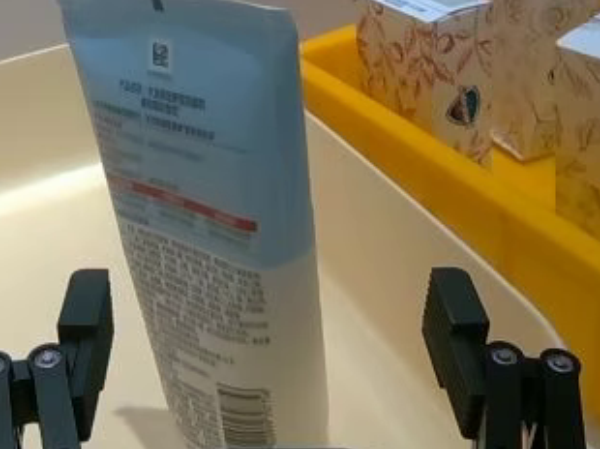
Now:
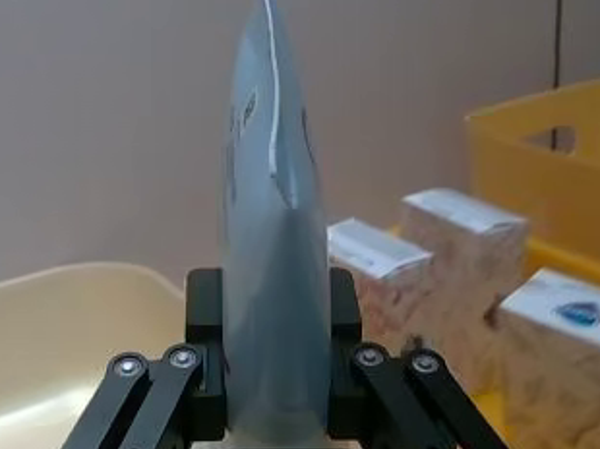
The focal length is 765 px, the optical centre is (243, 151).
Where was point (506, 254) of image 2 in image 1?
[579, 5]
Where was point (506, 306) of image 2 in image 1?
[562, 44]
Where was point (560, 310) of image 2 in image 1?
out of view
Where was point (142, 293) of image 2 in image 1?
hidden
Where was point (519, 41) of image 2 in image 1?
out of view
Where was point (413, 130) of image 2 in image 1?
out of view
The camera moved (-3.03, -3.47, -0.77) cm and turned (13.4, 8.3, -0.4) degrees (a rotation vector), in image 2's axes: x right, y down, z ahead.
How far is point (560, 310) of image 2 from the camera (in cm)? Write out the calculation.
Same point in image 1: out of view, so can't triangulate
Estimated depth ≈ 30.4 cm
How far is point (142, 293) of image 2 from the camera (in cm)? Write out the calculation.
Same point in image 1: hidden, so can't triangulate
Estimated depth ≈ 42.7 cm
